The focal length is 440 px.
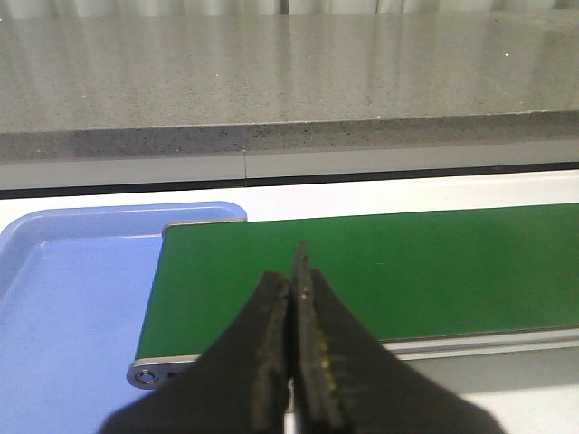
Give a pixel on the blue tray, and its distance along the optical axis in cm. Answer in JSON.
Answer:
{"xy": [63, 307], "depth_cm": 42.7}

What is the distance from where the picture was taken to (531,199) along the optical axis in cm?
58.3

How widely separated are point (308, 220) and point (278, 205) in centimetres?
14.6

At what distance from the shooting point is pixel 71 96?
25.24 inches

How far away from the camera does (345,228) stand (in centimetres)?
42.5

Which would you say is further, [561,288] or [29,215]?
[29,215]

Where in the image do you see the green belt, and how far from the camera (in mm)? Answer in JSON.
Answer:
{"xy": [380, 271], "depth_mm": 374}

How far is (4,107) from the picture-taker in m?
0.61

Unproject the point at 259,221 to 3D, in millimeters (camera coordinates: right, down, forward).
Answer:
(-31, 25, 434)

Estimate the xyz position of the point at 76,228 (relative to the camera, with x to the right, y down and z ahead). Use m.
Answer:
(-0.244, 0.036, 0.510)

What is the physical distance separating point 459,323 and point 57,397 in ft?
1.03

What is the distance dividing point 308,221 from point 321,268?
2.76 inches

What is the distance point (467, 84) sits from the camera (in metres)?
0.66

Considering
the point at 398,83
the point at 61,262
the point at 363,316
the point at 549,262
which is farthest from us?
the point at 398,83

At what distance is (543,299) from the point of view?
0.35 metres

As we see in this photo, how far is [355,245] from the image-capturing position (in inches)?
15.86

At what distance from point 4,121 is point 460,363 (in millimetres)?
588

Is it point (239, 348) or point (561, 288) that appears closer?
point (239, 348)

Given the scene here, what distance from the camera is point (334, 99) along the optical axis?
632 millimetres
